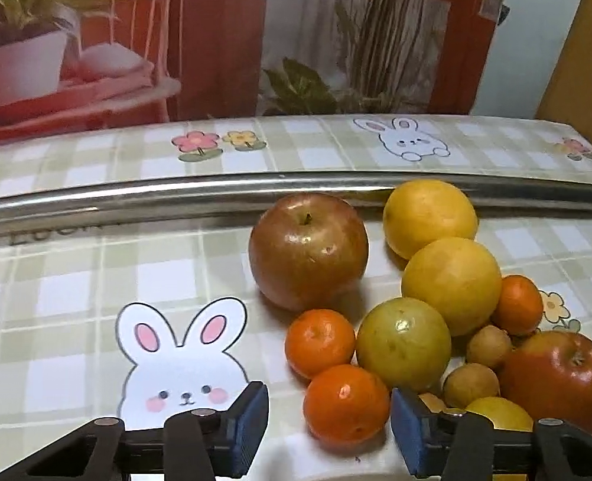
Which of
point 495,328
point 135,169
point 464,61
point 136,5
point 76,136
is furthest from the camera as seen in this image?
point 464,61

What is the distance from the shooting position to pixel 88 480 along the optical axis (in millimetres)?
66

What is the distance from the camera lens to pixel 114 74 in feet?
1.705

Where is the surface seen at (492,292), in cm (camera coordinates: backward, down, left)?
(-22.2, 2.7, -10.6)

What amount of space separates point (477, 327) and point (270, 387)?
11.7 cm

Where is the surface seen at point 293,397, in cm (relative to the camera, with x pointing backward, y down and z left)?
(-20.9, 7.7, 0.2)

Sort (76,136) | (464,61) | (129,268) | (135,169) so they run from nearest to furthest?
(129,268) → (135,169) → (76,136) → (464,61)

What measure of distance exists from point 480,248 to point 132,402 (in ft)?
0.659

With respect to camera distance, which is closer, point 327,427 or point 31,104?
point 327,427

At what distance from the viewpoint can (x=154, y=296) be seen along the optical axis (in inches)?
9.73

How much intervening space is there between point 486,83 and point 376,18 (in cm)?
49.7

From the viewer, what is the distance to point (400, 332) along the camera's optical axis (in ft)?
0.636

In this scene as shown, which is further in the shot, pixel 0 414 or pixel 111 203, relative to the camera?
pixel 111 203

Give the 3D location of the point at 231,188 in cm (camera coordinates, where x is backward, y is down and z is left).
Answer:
(-28.9, -3.5, 4.3)

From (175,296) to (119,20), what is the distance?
0.413 m

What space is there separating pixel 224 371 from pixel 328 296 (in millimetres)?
66

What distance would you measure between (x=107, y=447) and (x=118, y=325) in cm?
16.0

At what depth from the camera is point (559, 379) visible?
172 millimetres

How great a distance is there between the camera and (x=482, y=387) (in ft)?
0.644

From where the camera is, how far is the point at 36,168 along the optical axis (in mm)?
337

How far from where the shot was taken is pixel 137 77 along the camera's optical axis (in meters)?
0.535

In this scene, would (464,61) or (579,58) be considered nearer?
(579,58)

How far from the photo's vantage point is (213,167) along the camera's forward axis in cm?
35.1
